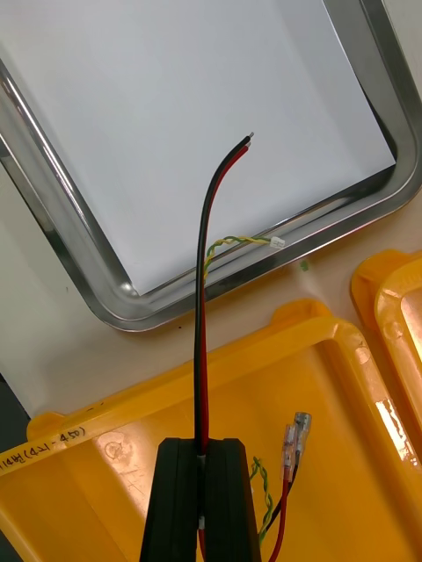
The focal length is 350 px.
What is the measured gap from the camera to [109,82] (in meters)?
0.248

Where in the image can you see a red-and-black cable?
[202, 281]

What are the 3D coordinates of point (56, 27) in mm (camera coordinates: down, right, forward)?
(-179, -104, 243)

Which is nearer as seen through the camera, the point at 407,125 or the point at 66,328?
the point at 407,125

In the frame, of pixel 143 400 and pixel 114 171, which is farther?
pixel 114 171

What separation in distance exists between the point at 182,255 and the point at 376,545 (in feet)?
1.058

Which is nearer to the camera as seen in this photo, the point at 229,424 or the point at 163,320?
the point at 163,320

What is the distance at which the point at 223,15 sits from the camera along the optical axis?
23.1 centimetres

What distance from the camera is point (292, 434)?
29.6 cm

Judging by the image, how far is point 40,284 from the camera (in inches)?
11.55

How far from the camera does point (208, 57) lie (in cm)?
23.8

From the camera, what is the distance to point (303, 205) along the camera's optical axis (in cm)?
25.3

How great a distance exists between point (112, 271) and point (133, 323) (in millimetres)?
48

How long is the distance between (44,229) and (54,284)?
62 mm

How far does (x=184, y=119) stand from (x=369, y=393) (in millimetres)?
223

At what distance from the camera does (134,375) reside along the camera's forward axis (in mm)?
304

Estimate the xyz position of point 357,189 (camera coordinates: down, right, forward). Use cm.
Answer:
(-6.5, 10.9, 24.4)

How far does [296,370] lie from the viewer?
0.286 m
